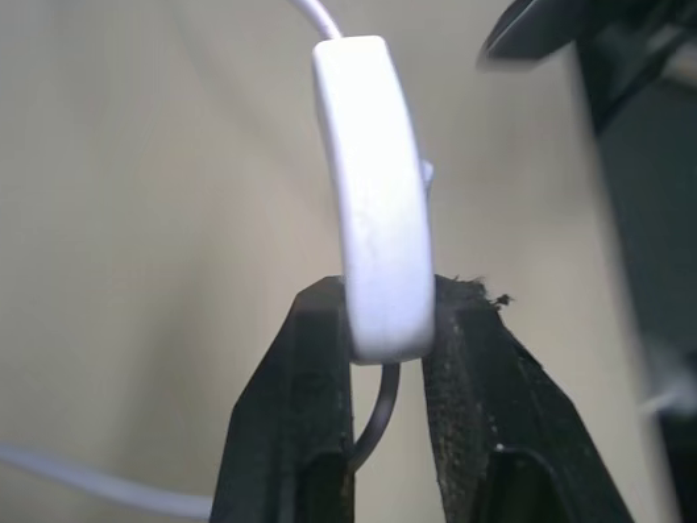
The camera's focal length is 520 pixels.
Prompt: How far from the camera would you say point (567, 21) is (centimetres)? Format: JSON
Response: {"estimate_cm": 17.6}

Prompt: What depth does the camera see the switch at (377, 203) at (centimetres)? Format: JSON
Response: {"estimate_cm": 7.7}

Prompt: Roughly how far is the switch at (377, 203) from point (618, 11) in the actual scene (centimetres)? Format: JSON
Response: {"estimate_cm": 16.1}

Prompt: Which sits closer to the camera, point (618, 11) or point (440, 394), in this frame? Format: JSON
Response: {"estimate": "point (440, 394)"}

